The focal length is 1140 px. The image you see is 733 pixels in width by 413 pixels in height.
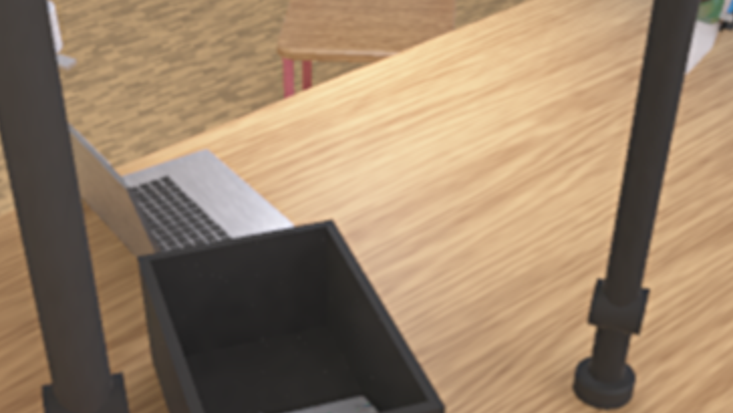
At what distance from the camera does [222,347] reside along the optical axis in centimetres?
153.1

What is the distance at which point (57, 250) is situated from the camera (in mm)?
1102

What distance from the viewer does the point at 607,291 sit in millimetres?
1367

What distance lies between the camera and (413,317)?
5.241 feet

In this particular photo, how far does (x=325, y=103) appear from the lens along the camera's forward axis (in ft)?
6.96

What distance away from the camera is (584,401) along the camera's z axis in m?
1.45

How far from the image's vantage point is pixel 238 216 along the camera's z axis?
5.854ft
